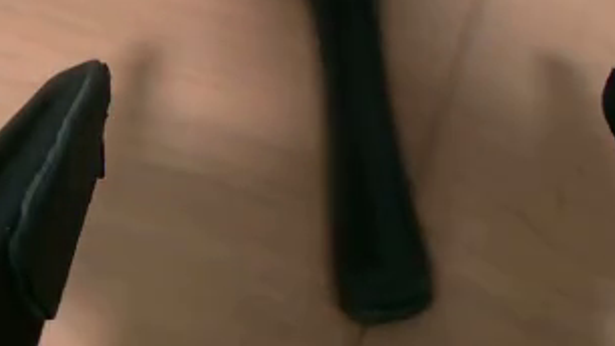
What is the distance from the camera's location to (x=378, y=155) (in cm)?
15.1

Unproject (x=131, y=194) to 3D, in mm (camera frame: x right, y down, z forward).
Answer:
(-41, 5, 156)

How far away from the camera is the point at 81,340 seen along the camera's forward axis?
14.4cm

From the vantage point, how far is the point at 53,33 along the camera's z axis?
171 millimetres

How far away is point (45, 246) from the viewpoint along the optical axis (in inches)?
3.65

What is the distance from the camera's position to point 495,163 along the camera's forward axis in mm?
163

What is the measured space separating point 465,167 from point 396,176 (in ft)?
0.07

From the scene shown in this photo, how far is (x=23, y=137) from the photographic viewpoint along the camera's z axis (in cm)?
9.6

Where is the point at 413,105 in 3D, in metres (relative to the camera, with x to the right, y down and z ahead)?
(0.027, -0.018, 0.168)

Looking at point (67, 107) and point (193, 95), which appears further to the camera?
point (193, 95)

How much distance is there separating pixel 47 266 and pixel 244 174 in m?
0.07

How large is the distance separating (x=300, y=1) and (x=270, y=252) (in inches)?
2.81

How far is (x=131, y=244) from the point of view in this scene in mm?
152

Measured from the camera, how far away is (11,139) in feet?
0.31

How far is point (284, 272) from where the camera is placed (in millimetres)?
151

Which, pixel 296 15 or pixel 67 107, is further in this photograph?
pixel 296 15

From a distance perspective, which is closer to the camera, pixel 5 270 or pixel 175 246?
pixel 5 270

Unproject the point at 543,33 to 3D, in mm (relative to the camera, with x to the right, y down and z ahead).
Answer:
(67, -40, 182)

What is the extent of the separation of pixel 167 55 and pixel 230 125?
0.088 feet

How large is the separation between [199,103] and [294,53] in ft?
0.09

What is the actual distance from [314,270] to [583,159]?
0.242 feet
